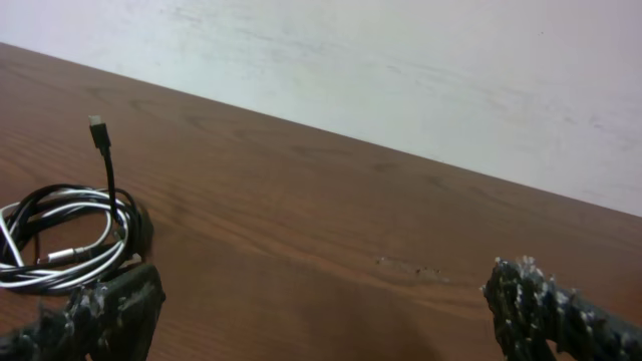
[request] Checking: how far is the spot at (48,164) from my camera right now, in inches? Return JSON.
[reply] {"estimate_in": 15.2}
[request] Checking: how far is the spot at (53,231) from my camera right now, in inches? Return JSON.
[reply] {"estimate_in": 12.0}
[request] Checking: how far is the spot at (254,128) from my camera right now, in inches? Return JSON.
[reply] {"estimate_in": 22.8}
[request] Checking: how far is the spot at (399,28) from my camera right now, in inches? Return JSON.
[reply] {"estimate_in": 20.6}
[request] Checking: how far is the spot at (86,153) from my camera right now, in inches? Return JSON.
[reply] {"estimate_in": 16.5}
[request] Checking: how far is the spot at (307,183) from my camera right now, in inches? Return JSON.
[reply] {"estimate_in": 18.1}
